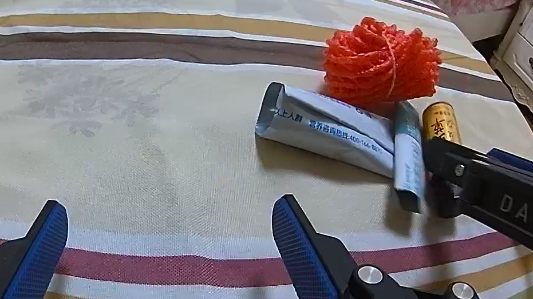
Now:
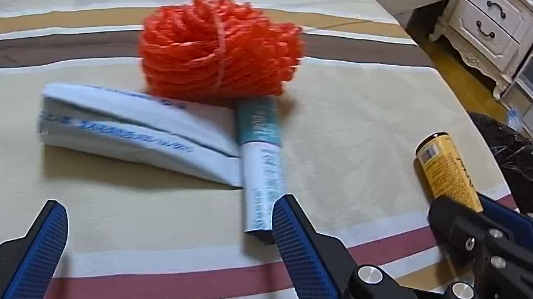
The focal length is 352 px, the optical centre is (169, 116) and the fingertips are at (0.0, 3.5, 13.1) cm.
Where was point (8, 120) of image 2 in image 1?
[209, 113]
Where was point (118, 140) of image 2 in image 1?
[337, 140]
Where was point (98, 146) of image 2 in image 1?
[315, 142]
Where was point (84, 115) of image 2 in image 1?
[311, 115]
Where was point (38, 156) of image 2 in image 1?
[252, 148]
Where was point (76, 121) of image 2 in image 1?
[306, 120]
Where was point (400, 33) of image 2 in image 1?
[488, 69]
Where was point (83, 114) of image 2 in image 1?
[310, 114]
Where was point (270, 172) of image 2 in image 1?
[416, 172]
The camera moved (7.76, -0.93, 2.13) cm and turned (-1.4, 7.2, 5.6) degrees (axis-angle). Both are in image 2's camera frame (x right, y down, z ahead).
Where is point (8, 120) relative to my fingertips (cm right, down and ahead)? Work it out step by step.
Match in image 1: (209, 113)
Lens distortion: too large to triangulate
Depth by eye: about 16.3 cm
Right of the camera: about -8.0 cm
Down from the camera: about 0.2 cm
From the fingertips = (right, down, depth) - fingertips = (-8.0, 0.2, 16.3) - (0.0, 3.5, 13.1) = (-8.0, -3.3, 3.2) cm
Between the fingers? no
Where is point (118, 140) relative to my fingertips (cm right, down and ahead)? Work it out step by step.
Match in image 1: (337, 140)
Lens distortion: too large to triangulate
Depth by eye: about 13.7 cm
Right of the camera = (x - centre x) * depth / focal length = (118 - 169) * 13.7 / 352 = -2.0 cm
Down from the camera = (y - centre y) * depth / focal length = (140 - 116) * 13.7 / 352 = 0.9 cm
From the fingertips = (right, down, depth) - fingertips = (-2.0, 0.9, 13.7) - (0.0, 3.5, 13.1) = (-2.0, -2.6, 0.6) cm
Between the fingers? no
